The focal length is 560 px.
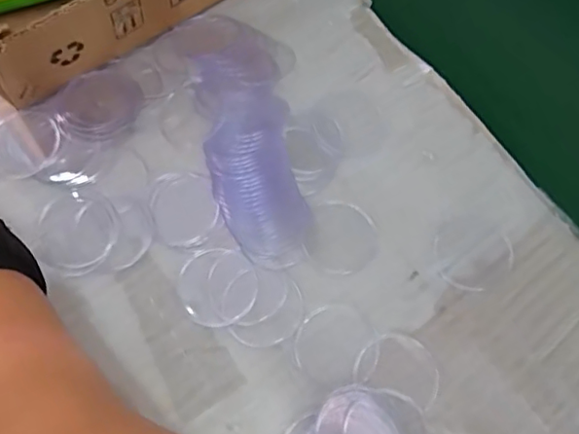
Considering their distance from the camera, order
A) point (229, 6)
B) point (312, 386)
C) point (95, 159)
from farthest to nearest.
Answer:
1. point (229, 6)
2. point (95, 159)
3. point (312, 386)

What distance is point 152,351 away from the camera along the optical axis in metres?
0.299

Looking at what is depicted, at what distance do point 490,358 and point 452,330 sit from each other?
24mm

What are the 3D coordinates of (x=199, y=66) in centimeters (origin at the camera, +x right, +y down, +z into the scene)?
(-5.5, -9.2, 34.3)

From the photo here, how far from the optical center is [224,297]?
308mm

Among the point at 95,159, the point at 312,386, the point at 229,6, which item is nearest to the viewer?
the point at 312,386

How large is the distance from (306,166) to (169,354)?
0.131m

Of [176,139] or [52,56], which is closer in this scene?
[52,56]

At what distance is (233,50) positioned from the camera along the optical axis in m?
0.348

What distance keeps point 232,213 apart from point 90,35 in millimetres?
126

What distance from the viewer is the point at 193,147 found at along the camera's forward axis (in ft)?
1.085

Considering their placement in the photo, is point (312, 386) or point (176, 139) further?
point (176, 139)

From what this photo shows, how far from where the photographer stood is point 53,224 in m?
0.313

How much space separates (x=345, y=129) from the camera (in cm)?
34.3

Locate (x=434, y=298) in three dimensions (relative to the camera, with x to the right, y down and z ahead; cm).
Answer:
(8.0, 4.5, 31.5)

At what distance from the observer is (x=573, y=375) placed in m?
0.303

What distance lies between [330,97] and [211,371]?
17.5cm

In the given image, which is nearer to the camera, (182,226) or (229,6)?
(182,226)

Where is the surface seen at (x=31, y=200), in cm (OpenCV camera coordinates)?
(-14.6, -0.9, 31.6)

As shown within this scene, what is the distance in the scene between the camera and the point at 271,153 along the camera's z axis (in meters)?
0.317

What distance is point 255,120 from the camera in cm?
32.6

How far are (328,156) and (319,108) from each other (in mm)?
30

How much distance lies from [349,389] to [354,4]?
24.4 centimetres
